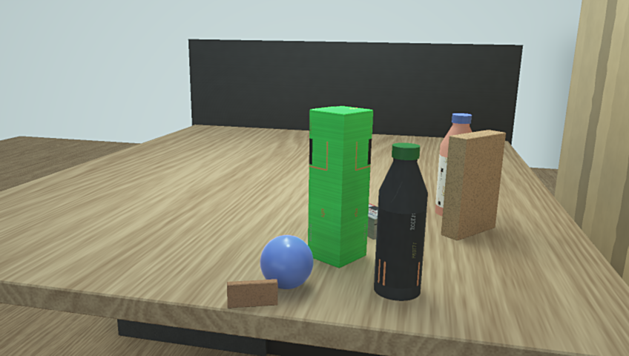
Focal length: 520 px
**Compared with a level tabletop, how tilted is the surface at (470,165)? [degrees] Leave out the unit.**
90

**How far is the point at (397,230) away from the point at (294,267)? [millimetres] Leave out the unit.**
119

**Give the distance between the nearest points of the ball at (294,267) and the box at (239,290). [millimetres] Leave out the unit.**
8

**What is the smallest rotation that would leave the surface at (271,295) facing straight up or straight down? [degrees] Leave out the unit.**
90

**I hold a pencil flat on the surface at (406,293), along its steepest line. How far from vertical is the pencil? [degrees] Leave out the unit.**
0

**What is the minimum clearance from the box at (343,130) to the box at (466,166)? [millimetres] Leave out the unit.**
146

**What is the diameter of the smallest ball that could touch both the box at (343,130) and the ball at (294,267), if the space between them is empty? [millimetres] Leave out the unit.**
50

